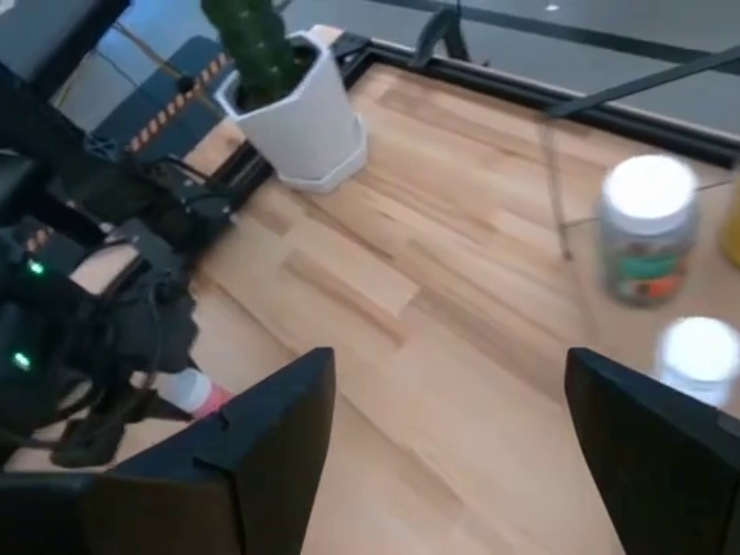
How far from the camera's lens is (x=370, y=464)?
44.9 cm

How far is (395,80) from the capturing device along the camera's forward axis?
70.6 centimetres

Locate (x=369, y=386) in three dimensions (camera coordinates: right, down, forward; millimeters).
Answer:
(0, 106, 488)

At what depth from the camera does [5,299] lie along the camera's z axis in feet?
1.12

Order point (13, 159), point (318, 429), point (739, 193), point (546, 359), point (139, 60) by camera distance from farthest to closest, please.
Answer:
1. point (139, 60)
2. point (13, 159)
3. point (546, 359)
4. point (739, 193)
5. point (318, 429)

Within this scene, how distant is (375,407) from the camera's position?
0.47 m

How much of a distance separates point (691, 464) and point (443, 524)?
0.38 metres

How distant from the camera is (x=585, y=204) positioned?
0.49 m

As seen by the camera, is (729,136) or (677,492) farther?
(729,136)

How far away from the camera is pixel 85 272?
0.77 m

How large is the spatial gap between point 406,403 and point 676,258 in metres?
0.26

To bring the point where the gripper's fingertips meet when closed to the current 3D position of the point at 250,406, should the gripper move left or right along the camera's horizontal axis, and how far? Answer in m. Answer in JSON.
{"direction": "left", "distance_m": 0.037}

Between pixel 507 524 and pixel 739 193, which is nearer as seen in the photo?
pixel 739 193

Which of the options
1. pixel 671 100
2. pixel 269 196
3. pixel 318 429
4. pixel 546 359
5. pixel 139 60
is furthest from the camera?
pixel 139 60

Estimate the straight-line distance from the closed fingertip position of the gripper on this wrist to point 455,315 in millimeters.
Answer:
384

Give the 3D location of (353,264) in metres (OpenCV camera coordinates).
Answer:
(-0.017, -0.015, 0.571)

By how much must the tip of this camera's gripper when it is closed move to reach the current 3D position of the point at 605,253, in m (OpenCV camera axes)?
(0.147, -0.037, 0.232)

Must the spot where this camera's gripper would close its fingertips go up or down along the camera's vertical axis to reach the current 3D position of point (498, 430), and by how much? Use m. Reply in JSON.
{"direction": "down", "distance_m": 0.111}

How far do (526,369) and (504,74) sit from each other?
0.36m

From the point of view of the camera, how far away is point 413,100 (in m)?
0.67

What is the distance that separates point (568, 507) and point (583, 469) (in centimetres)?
3.1

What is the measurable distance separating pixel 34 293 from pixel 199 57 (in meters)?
2.88

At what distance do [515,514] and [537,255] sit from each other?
9.30 inches

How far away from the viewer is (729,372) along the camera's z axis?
0.836ft

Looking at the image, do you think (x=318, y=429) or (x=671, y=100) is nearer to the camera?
(x=318, y=429)

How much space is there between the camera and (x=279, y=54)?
1.763 ft

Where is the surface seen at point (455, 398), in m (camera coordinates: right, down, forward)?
(0.078, 0.109, 0.445)
